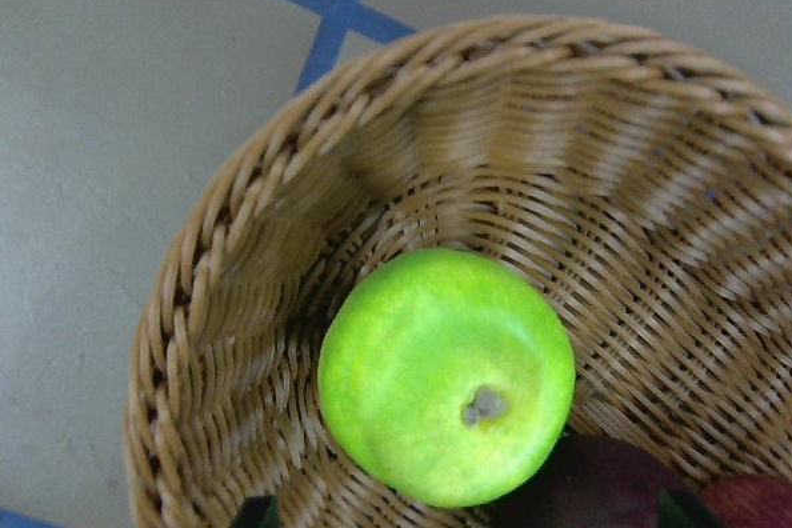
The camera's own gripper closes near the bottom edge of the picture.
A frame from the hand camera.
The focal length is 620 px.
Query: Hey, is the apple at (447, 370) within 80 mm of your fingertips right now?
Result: Yes
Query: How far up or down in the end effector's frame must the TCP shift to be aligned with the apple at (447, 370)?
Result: Up by 30 mm
